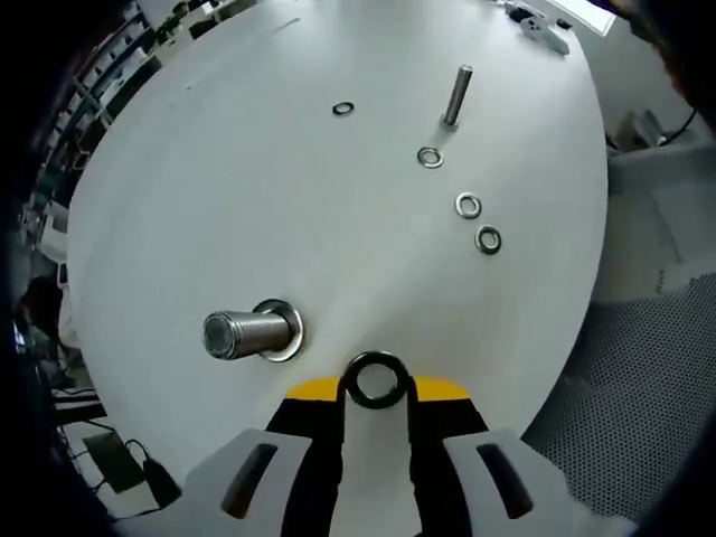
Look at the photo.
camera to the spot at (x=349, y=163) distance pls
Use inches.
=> 6.2 in
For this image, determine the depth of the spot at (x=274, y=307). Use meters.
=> 0.127 m
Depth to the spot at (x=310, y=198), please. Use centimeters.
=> 15.4 cm
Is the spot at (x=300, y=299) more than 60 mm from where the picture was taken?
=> Yes
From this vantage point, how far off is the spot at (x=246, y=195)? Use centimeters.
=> 15.8 cm
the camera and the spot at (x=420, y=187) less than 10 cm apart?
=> No
